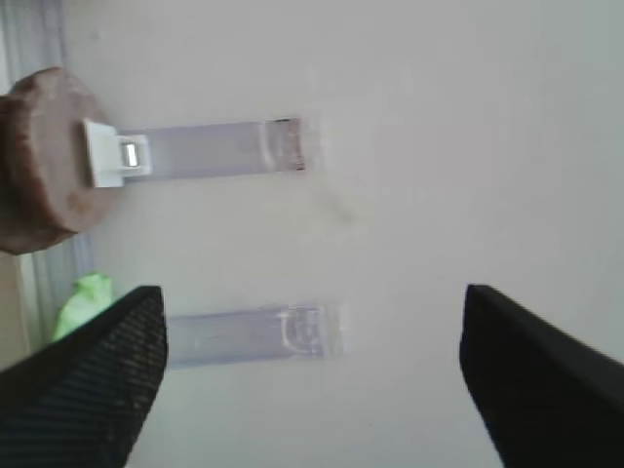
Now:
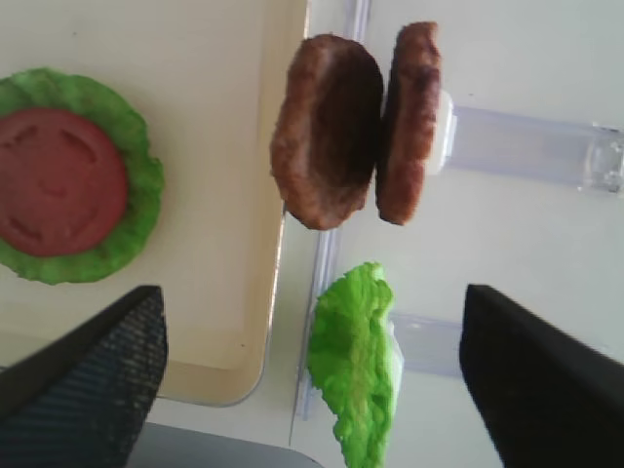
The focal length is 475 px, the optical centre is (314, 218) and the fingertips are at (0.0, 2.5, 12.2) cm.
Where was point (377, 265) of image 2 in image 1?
[105, 277]
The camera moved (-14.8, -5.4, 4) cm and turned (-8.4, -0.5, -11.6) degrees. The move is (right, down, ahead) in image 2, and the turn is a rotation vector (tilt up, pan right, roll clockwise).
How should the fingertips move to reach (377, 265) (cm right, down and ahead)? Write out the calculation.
In image 1: (105, 277)
Lens distortion: small
Corrected for the turn = (105, 277) rotated by (8.4, 0.5, 11.6) degrees = (110, 165)
Parallax in x = 110 - 377 = -267 px
Pixels from centre = 110 - 314 = -204 px
Depth = (focal length · move right - pixels from centre · move ahead) / parallax = (475 · (-14.8) - (-204) · 4) / (-267) = (-7030 - (-816)) / (-267) = -6214 / (-267) = 23.3 cm
Right of the camera = (x - centre x) · depth / focal length = (377 - 314) · 23.3 / 475 = 3.1 cm
Down from the camera = (y - centre y) · depth / focal length = (265 - 218) · 23.3 / 475 = 2.3 cm
Offset = (right, down, depth) - fingertips = (3.1, 2.3, 23.3) - (0.0, 2.5, 12.2) = (3.1, -0.2, 11.1) cm
Between the fingers? no
